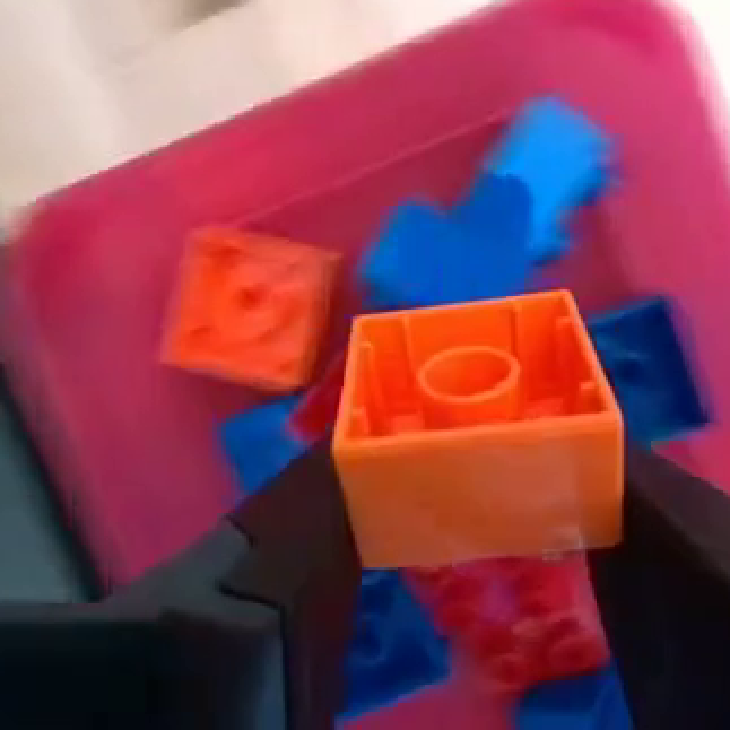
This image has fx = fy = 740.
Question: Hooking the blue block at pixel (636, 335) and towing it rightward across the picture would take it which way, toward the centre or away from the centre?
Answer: away from the centre

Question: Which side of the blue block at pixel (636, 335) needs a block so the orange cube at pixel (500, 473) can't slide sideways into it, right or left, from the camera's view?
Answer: left

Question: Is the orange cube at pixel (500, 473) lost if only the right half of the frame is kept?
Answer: no

